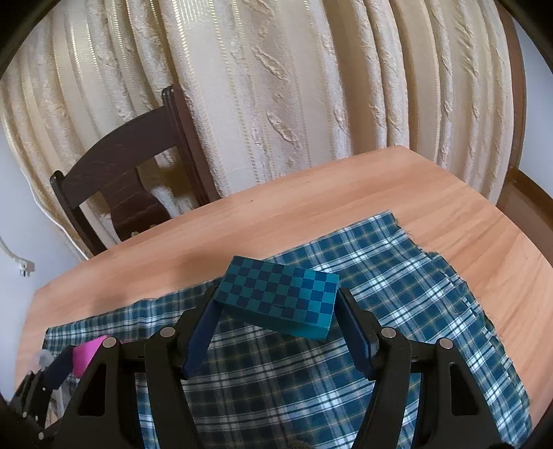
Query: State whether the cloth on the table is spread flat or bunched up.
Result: Spread flat
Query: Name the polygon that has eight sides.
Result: An octagon
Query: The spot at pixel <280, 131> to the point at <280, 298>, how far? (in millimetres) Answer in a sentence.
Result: I'd say 515 mm.
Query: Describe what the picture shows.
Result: A black two-fingered gripper holds a shiny teal object above a dark checked cloth on a wooden table, with dark wooden furniture and a cream curtain behind it.
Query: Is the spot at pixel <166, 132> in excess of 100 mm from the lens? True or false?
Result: true
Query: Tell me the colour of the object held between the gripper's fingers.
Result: The held object is teal.
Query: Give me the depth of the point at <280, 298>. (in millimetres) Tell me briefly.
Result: Somewhere near 97 mm.
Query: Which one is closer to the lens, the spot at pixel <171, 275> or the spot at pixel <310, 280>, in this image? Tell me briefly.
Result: Closer: the spot at pixel <310, 280>
